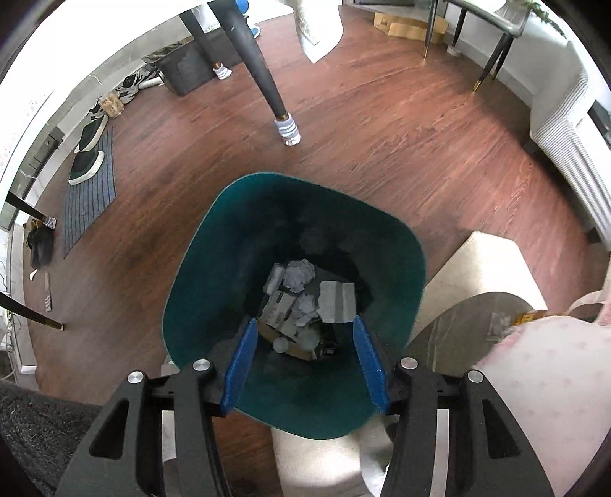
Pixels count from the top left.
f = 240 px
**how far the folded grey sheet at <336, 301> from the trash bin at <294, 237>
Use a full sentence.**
The distance of the folded grey sheet at <336, 301> from the trash bin at <294, 237> is about 5.5 inches.

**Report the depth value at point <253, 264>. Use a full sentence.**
The estimated depth of point <253, 264> from the camera is 14.8 inches.

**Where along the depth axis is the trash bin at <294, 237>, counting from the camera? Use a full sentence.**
The depth of the trash bin at <294, 237> is 14.8 inches.

